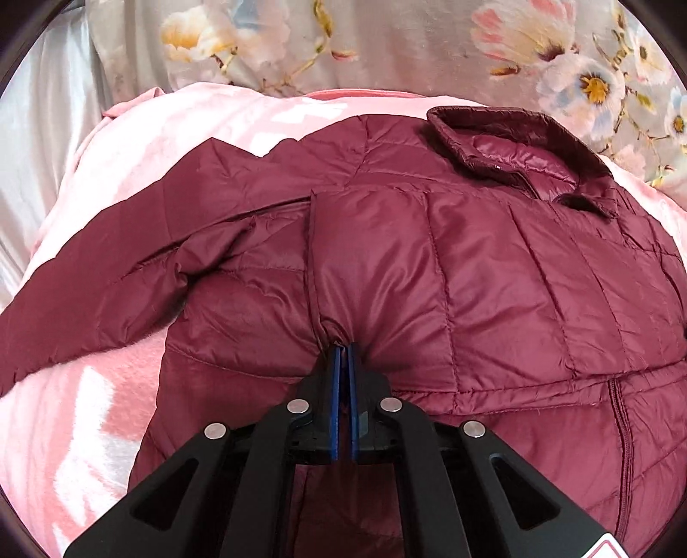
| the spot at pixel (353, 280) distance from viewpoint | 12 centimeters |
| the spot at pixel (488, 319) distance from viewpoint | 11 centimeters |
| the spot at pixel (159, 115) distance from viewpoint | 25 centimeters |
